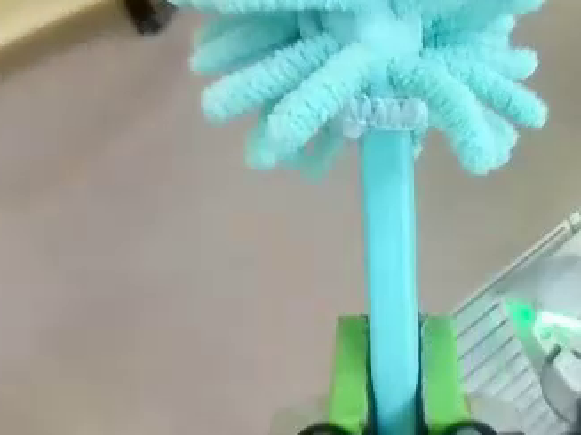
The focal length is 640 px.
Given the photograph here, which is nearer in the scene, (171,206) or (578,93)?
(171,206)

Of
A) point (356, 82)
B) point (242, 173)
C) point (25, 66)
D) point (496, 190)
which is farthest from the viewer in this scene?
point (496, 190)

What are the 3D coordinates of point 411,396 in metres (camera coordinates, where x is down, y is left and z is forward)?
(0.036, -0.023, 0.122)

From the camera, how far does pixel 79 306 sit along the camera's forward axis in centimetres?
55.8

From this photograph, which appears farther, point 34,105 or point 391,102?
point 34,105

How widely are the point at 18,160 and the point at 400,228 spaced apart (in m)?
0.502

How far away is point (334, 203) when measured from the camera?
25.67 inches

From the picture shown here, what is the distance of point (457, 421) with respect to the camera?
0.366 feet

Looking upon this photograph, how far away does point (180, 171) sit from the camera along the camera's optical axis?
59.4 centimetres

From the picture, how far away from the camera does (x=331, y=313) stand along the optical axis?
64.9cm

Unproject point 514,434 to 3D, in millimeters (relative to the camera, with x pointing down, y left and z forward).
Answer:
(40, -39, 107)

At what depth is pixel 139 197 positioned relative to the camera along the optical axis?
580mm

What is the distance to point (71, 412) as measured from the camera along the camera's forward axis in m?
0.554

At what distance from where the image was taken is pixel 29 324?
1.778 ft

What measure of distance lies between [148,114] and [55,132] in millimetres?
87

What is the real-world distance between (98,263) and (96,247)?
0.014 m

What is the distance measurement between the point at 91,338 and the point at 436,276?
0.369m

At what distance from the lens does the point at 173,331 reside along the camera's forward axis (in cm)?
59.1

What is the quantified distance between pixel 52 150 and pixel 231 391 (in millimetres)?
280

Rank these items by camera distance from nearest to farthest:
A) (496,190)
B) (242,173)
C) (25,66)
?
(25,66) < (242,173) < (496,190)

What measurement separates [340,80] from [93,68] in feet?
1.682

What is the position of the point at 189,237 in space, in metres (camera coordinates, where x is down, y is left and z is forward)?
(0.018, 0.095, 0.597)

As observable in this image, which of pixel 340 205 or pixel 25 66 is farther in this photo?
pixel 340 205
